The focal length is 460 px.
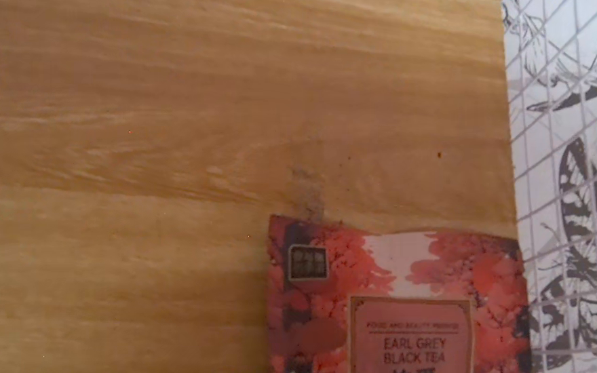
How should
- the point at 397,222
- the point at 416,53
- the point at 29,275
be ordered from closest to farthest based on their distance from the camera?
the point at 29,275 < the point at 397,222 < the point at 416,53

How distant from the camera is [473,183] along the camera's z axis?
0.139 meters

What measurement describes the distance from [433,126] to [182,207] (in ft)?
0.256

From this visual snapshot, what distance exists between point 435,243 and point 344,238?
0.027m

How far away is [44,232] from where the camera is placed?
0.376 feet

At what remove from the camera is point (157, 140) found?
128mm

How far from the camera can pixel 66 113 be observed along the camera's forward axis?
0.128 metres

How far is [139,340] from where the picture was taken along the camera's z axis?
0.359 ft

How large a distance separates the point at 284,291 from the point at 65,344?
0.049 m

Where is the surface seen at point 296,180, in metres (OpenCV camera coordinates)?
(0.000, -0.001, 0.130)

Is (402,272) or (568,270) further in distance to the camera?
(568,270)

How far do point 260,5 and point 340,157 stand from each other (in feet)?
0.162

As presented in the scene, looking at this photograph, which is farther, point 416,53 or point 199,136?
point 416,53

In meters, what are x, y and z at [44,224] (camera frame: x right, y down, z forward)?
(-0.057, 0.009, 0.115)

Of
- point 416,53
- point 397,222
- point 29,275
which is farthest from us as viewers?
point 416,53

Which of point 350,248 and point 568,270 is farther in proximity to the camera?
point 568,270

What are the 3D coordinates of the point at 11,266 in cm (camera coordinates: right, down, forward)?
(-6.2, 1.8, 11.0)

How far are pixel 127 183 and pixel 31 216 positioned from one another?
0.070 feet

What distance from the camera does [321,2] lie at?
153 millimetres

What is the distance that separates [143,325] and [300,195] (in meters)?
0.050

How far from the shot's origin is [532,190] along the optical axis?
0.517 feet

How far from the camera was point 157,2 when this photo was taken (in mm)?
143

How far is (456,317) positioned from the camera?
11.9 centimetres
